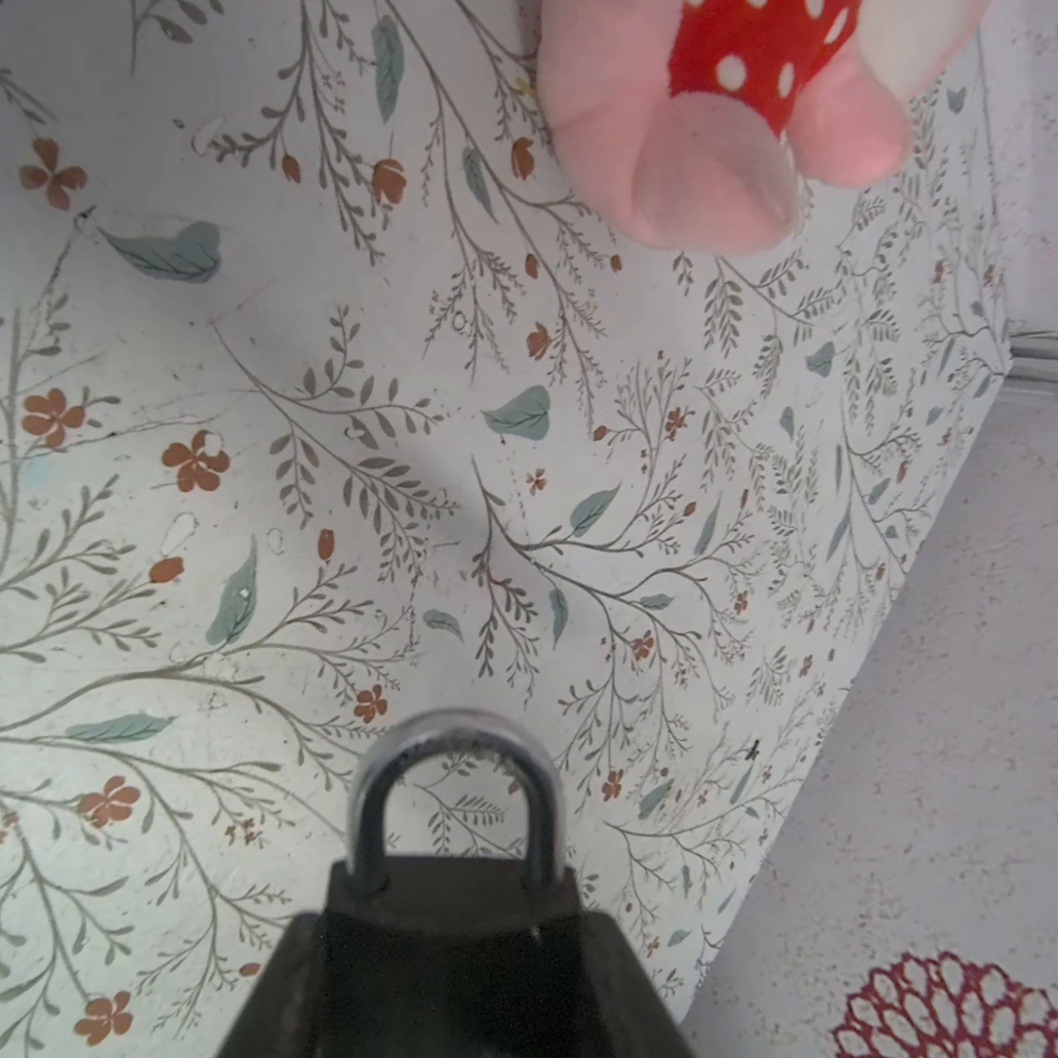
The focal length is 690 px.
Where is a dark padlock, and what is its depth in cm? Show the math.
Position in the image: (451, 936)
Edges: (326, 908), (579, 908)
Apparent size = 579 - 326 = 253 px
Physical size: about 3.2 cm
Depth = focal length * physical size / apparent size = 690 * 3.2 / 253 = 8.7 cm
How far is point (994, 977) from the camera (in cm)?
48.2
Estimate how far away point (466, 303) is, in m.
0.23
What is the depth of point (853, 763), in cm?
58.6
